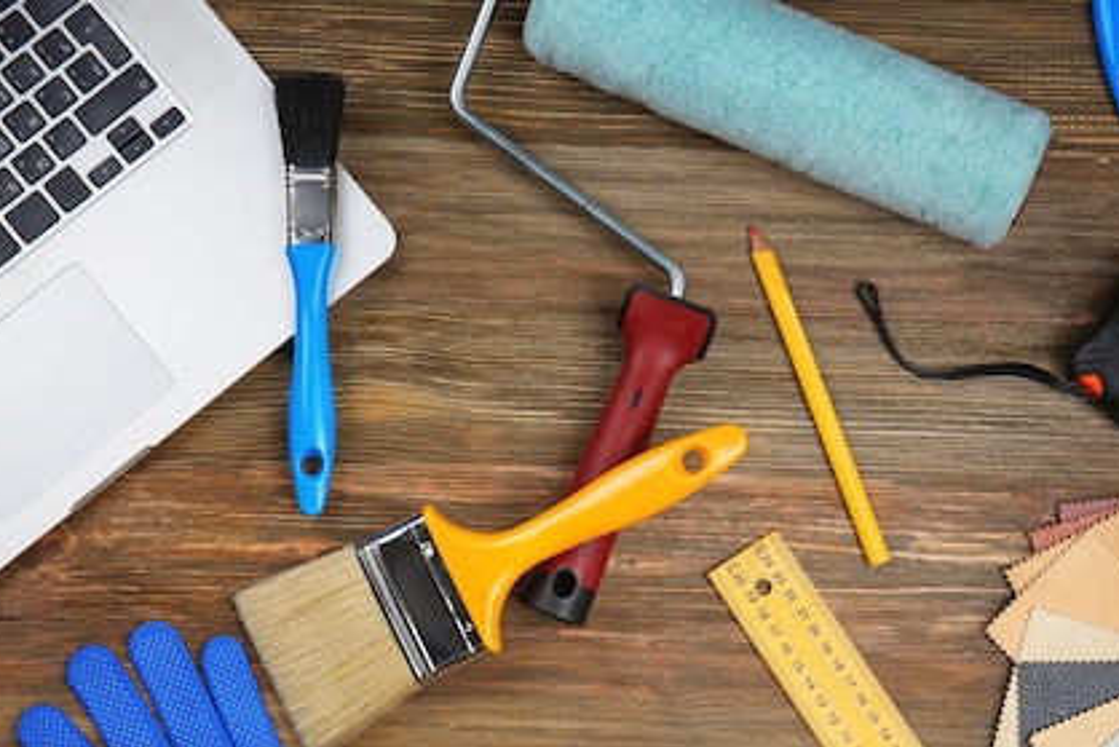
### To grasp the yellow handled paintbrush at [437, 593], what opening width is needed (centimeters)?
About 7.2 cm.

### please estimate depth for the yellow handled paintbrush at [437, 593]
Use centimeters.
About 113.8 cm.

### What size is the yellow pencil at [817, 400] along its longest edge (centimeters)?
About 17.8 cm.

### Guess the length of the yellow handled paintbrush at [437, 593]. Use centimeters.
About 25.3 cm.

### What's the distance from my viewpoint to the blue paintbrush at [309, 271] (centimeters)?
About 114.1 cm.

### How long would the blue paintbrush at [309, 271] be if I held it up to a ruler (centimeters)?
About 20.9 cm.

